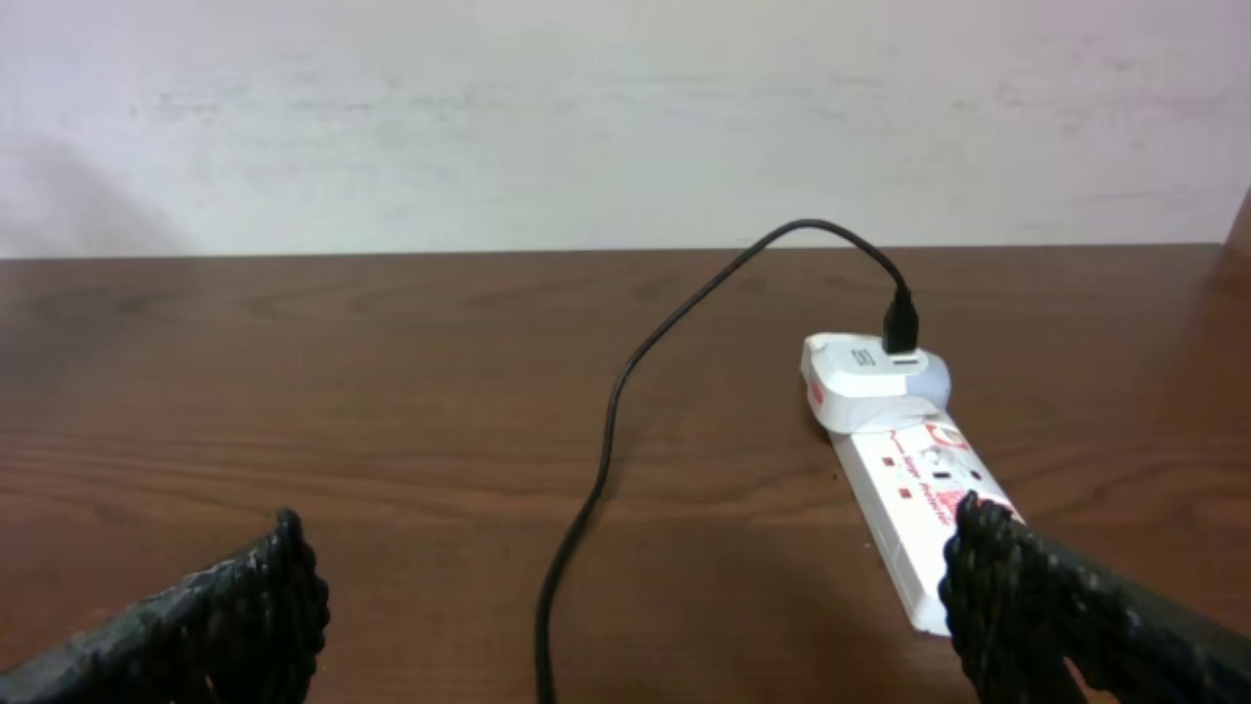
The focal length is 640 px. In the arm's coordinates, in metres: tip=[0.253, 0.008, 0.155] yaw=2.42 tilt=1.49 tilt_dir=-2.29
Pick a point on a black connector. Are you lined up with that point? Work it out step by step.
Black connector: at (902, 329)
Going straight down, the gripper lands: below the picture
Offset right in the picture ≈ 0.146 m
Offset up in the picture ≈ 0.232 m
Picture right, in the arm's axes = (cos(yaw), sin(yaw)) = (cos(2.42), sin(2.42)) = (-0.751, 0.661)
Picture up, in the arm's axes = (-sin(yaw), cos(yaw)) = (-0.661, -0.751)
Move = offset right × picture right + offset up × picture up = 0.146 × (-0.751, 0.661) + 0.232 × (-0.661, -0.751) = (-0.263, -0.078) m
New position = tip + move = (0.253, 0.008) + (-0.263, -0.078) = (-0.010, -0.070) m
Length of the move = √((-0.263)² + (-0.078)²) = 0.274 m
Lined up (within 0.02 m)? 0.274 ≥ 0.02, so no
